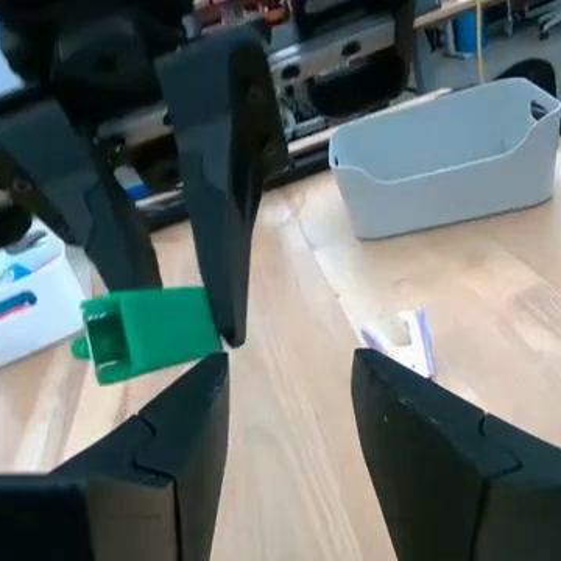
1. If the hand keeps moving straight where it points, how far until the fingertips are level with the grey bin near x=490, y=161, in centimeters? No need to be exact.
33 cm.
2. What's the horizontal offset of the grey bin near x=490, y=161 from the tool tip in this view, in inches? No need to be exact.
That's 8 in right.
